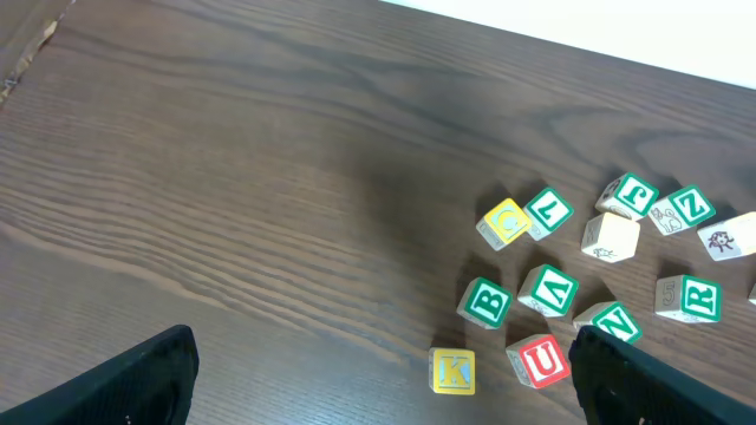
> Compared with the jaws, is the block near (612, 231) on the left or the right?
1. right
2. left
1
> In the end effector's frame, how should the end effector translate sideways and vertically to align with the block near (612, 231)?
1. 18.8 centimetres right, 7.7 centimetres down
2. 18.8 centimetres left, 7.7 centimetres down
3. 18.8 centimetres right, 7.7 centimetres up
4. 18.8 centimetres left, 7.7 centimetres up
1
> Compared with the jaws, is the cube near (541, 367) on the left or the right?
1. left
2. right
2
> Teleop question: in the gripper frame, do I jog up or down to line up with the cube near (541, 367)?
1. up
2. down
2
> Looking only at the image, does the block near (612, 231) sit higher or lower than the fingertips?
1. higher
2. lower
1
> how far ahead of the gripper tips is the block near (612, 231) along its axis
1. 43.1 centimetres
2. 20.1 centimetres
2
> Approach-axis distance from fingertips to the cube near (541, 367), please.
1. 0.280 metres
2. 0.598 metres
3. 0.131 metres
3
